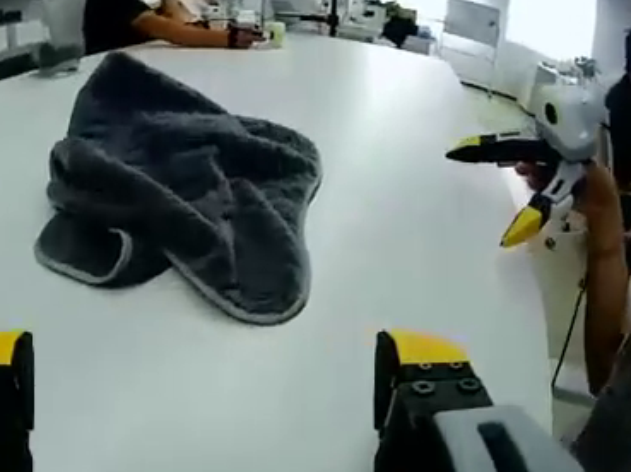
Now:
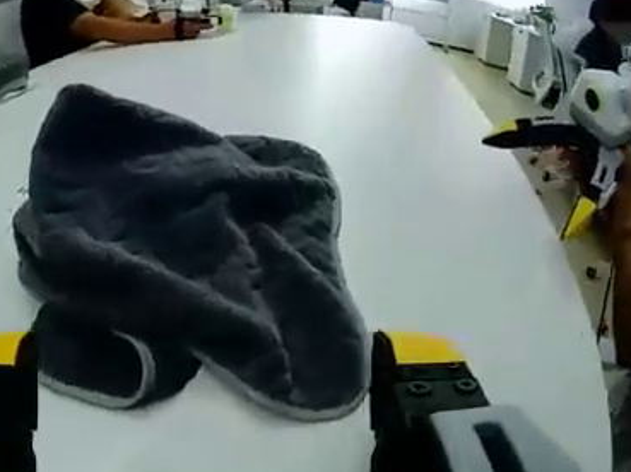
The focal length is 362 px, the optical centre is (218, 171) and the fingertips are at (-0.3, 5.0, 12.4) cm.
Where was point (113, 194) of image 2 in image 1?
[131, 133]
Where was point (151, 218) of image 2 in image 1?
[156, 156]
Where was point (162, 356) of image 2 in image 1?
[140, 249]
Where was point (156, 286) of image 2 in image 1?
[147, 191]
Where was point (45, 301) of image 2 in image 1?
[62, 206]
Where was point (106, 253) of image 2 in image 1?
[116, 165]
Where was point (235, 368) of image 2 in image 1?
[191, 262]
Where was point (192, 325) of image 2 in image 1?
[167, 225]
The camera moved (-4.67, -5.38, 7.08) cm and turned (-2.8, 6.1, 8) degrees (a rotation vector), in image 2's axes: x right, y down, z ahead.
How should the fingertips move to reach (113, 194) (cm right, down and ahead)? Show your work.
Same point in image 1: (131, 133)
Lens distortion: small
Corrected for the turn = (131, 133) rotated by (2.8, -6.1, -8) degrees = (83, 129)
Shift in y = 129 - 194 = -65 px
Pixels from centre = 129 - 171 = -42 px
Depth = (focal length * move down - pixels from centre * move ahead) / shift = (362 * (-5.38) - (-42) * 7.08) / (-65) = (-1947.56 - (-297.36)) / (-65) = -1650.2 / (-65) = 25.4 cm
Right of the camera: about -7.6 cm
Down from the camera: about 1.7 cm
From the fingertips = (right, down, depth) - fingertips = (-7.6, 1.7, 25.4) - (-0.3, 5.0, 12.4) = (-7.3, -3.3, 13.0) cm
If I closed now, would that point be between the fingertips? no
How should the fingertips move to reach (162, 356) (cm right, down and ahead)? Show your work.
Same point in image 1: (140, 249)
Lens distortion: too large to triangulate
Depth: about 19.4 cm
Right of the camera: about -3.3 cm
Down from the camera: about 11.1 cm
From the fingertips = (right, down, depth) - fingertips = (-3.3, 11.1, 19.4) - (-0.3, 5.0, 12.4) = (-3.0, 6.1, 7.0) cm
If I closed now, would that point be between the fingertips? no
